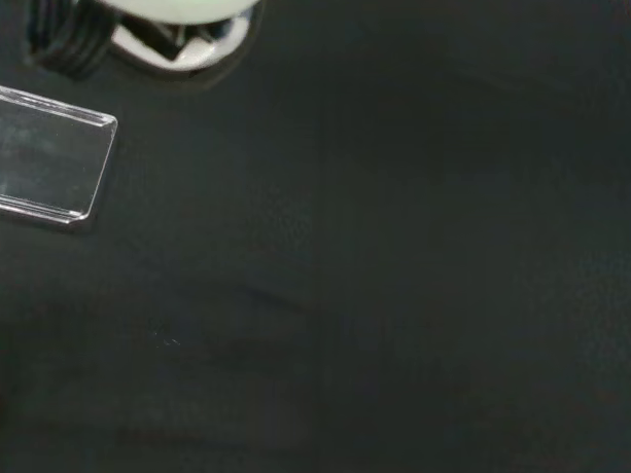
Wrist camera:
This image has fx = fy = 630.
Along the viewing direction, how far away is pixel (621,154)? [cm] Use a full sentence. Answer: The distance between the lens and pixel (621,154) is 70.1 centimetres.
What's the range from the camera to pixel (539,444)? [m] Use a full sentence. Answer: From the lens, pixel (539,444) is about 0.458 metres away.
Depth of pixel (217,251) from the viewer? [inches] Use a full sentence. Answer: In this image, the depth of pixel (217,251) is roughly 17.9 inches.
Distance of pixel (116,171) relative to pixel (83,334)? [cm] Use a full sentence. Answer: Measured point to point, pixel (83,334) and pixel (116,171) are 13.1 centimetres apart.
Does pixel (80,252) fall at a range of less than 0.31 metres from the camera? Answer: No.
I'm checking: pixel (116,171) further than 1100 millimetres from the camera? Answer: No.
